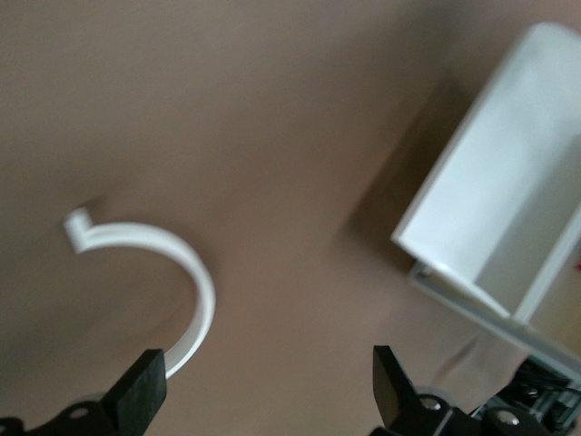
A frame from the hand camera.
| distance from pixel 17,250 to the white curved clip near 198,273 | 14 centimetres |
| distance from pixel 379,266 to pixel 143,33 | 36 centimetres |
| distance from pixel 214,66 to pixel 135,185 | 12 centimetres |
